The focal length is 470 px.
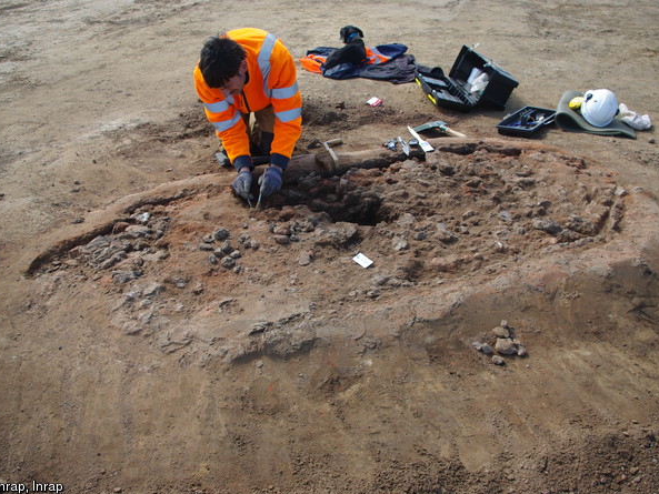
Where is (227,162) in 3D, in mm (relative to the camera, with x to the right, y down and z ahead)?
(-864, -715, 4025)

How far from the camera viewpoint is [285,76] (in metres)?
3.36

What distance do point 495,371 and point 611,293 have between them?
94 cm

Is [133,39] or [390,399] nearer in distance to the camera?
[390,399]

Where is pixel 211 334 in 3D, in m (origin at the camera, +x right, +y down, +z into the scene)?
(-0.62, 0.47, 2.53)

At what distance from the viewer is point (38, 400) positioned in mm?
2394

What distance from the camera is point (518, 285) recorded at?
2.78 m

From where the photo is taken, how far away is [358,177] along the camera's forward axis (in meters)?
3.74

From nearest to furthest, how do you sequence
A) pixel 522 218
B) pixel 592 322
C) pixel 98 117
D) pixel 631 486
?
pixel 631 486 → pixel 592 322 → pixel 522 218 → pixel 98 117

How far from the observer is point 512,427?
228 cm

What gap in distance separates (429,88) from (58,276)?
402cm

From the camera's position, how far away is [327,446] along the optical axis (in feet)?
7.30

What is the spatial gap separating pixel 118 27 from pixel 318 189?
216 inches

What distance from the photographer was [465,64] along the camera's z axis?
5.55 meters

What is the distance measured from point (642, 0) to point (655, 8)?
1.44 feet

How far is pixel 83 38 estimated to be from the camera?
22.2 ft

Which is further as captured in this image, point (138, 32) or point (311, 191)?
point (138, 32)

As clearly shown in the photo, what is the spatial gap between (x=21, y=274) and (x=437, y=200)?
9.22 feet

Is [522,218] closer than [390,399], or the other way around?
[390,399]

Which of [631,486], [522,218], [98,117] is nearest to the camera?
[631,486]

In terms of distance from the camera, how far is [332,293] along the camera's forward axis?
275cm

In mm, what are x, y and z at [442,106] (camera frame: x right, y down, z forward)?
(1226, -1525, 5074)

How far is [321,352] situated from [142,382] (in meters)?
0.91
